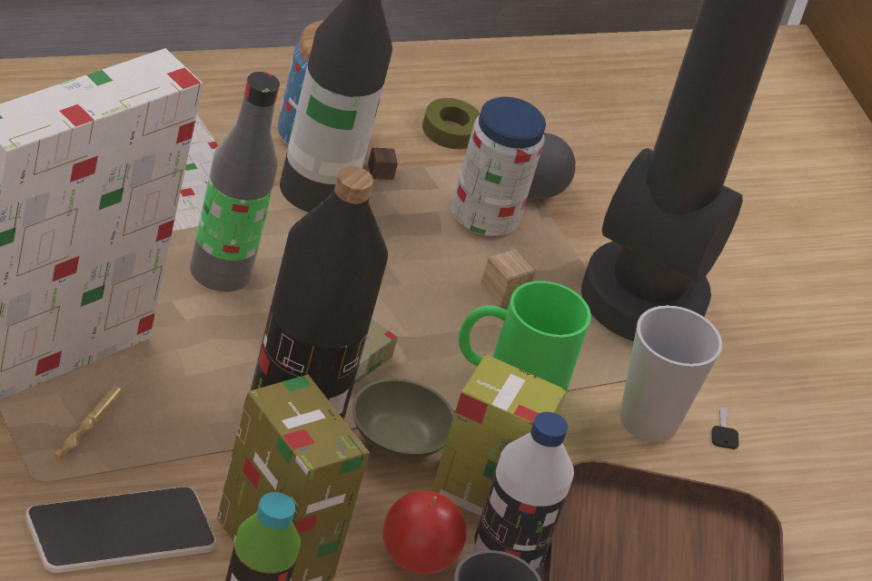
Operator: i need the depth for the jar @ (499, 166)
[centimeters] Answer in JSON.
Robot: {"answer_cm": 299}
Operator: Give me the range from the camera to the box @ (490, 428). [centimeters] Answer in JSON.
Robot: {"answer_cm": 269}
Operator: Check whether the distance from the camera to point (720, 460) exceeds 400 centimeters. Answer in JSON.
Robot: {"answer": false}
Operator: Please tell me the depth of point (300, 578) as seen from the camera. [centimeters] Answer in JSON.
Robot: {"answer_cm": 263}
Operator: Would you say point (210, 24) is behind point (475, 486), depth-wise, from the camera's view? Answer in JSON.
Robot: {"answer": true}
Operator: The box @ (490, 428) is how far from the jar @ (499, 166) in centimeters? Answer in JSON.
Robot: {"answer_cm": 38}
Operator: What distance is point (571, 221) from the camera at in centimeters? Answer in JSON.
Robot: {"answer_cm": 310}
Operator: Estimate the true distance between point (292, 98) and point (210, 24). [centimeters] Answer in JSON.
Robot: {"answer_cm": 23}
